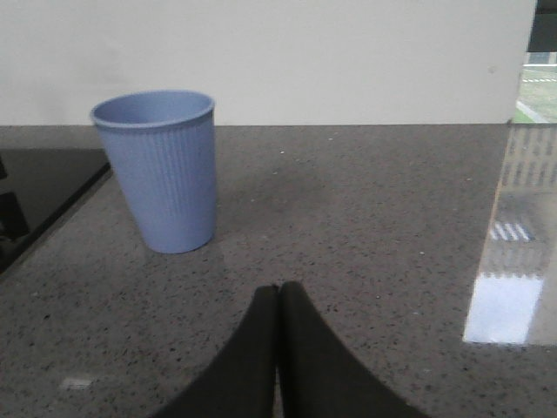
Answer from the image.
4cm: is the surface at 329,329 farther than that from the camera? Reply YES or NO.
YES.
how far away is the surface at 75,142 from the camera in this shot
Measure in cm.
Around 52.7cm.
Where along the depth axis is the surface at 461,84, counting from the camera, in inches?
Around 21.0in.
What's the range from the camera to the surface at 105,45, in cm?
Around 53.8cm.
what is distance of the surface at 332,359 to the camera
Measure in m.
Around 0.077m.
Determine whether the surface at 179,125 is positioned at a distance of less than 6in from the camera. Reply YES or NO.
NO.
